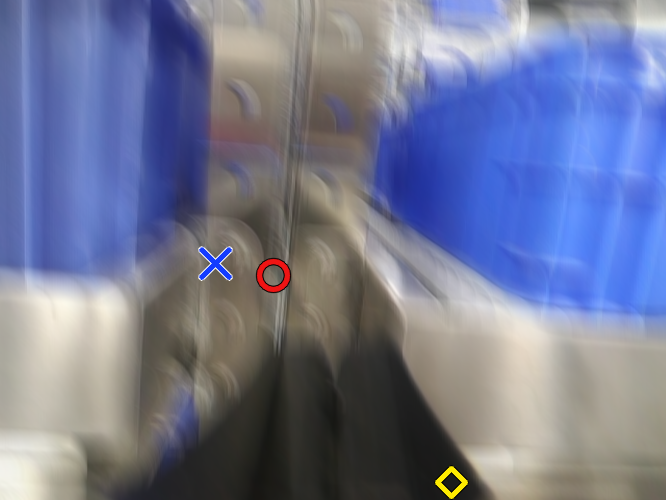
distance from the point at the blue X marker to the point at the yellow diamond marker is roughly 267 mm
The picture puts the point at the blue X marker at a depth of 320 mm.
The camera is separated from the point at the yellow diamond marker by 66 mm.
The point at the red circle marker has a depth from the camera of 330 mm.
